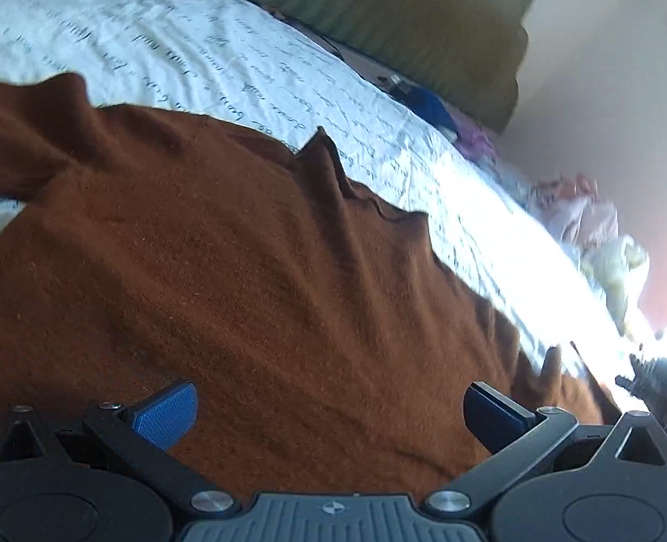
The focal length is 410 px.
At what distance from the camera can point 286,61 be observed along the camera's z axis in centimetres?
55.1

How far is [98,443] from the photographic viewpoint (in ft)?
0.243

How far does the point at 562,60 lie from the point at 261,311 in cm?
260.3

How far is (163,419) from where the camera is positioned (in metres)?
0.107

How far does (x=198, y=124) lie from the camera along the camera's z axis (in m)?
0.309

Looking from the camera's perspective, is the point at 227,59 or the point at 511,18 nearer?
the point at 227,59

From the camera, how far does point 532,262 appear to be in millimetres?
653

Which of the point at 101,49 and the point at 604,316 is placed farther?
the point at 604,316

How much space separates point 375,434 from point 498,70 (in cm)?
203.7

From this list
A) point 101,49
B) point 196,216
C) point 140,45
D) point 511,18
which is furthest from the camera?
point 511,18

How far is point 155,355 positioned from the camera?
0.563 feet

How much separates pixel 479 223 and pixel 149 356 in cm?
56.2

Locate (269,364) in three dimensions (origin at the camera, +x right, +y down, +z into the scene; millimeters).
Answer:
(-34, 49, 209)

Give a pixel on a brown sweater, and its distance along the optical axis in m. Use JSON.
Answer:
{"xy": [230, 263], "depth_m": 0.246}

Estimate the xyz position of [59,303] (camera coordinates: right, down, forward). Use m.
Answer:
(-0.125, 0.013, 0.153)

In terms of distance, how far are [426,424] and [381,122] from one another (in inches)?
20.33

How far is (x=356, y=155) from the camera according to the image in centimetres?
49.7

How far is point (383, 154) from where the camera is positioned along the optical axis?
0.551 m
